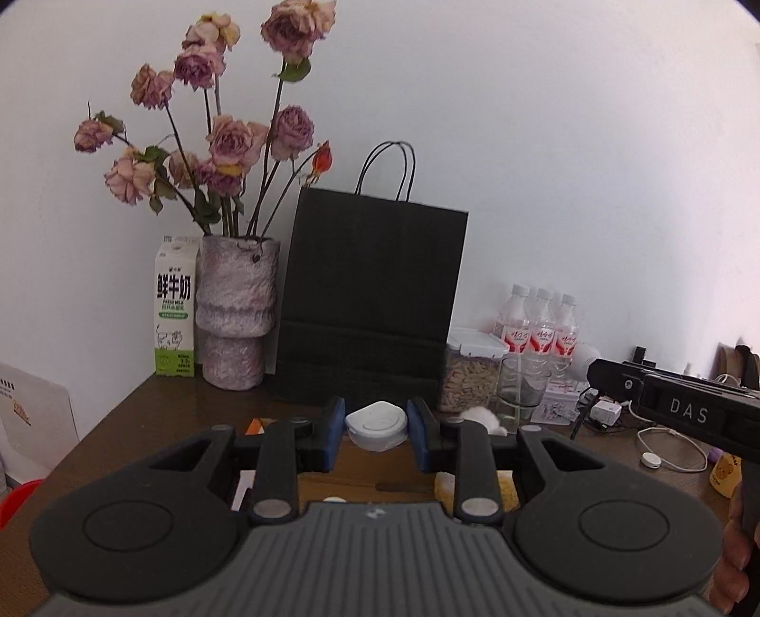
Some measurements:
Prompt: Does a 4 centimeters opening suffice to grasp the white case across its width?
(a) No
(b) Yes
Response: b

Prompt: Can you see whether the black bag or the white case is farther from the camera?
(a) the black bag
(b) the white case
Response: a

